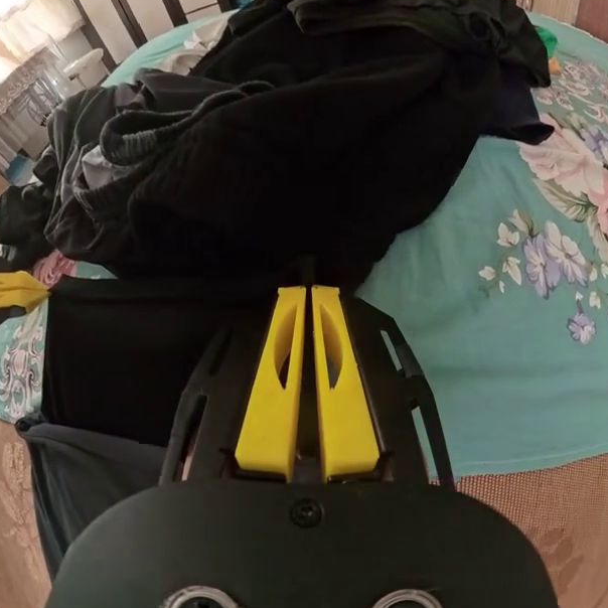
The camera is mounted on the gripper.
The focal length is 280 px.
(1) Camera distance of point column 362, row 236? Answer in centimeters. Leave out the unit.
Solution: 19.0
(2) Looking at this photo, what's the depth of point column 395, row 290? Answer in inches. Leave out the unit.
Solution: 7.7
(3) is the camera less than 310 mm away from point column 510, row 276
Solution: yes
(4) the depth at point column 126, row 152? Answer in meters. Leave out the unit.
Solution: 0.138
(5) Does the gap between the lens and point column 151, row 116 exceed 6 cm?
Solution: yes
